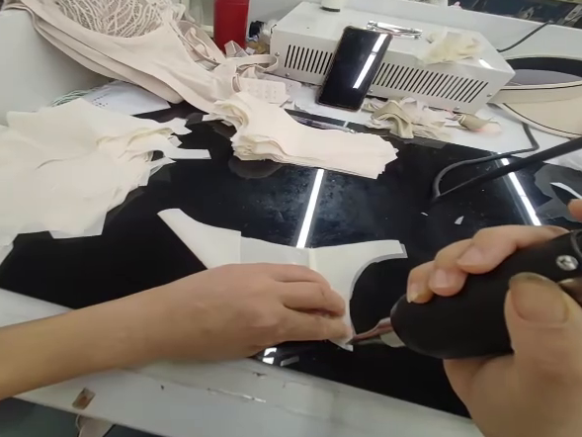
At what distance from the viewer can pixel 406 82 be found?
0.49 m

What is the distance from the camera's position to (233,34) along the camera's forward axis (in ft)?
1.63

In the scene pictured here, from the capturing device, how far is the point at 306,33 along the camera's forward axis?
437 millimetres

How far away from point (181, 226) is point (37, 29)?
0.34m

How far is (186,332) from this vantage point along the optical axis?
0.20 m

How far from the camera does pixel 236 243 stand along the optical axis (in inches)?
11.42

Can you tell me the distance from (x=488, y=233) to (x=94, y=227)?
0.29m

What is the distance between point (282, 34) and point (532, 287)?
53.8cm

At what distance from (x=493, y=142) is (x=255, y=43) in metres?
0.51

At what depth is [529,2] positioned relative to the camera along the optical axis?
2403 millimetres

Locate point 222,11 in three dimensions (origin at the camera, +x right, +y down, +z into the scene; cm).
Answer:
(-12.2, -49.0, 45.9)

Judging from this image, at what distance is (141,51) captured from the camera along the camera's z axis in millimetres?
332

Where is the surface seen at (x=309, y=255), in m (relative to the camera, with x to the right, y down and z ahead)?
(0.016, 0.042, 0.295)

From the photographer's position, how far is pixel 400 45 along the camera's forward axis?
1.623 feet

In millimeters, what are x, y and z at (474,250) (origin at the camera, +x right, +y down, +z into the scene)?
(78, 17, 144)

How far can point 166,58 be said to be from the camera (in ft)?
1.17

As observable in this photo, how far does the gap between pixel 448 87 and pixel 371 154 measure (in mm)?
243
